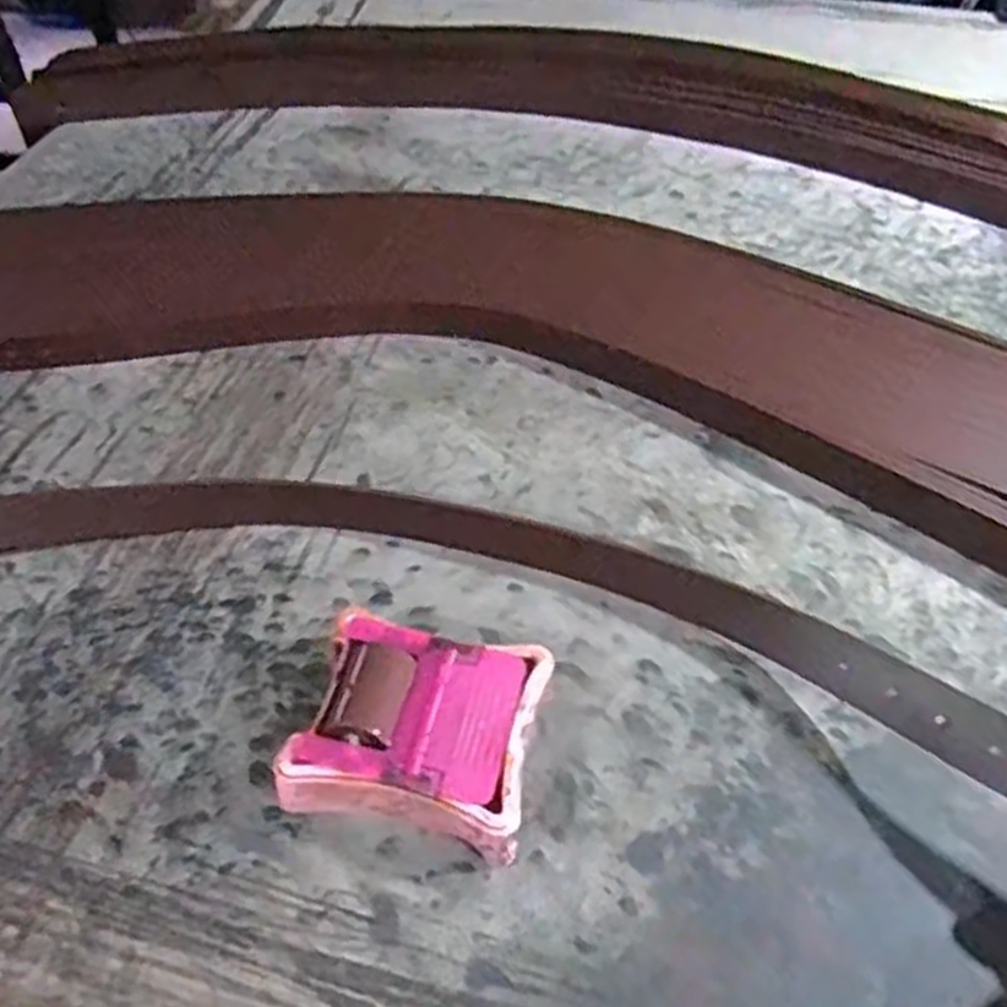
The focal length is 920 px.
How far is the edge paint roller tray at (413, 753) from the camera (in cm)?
46.7
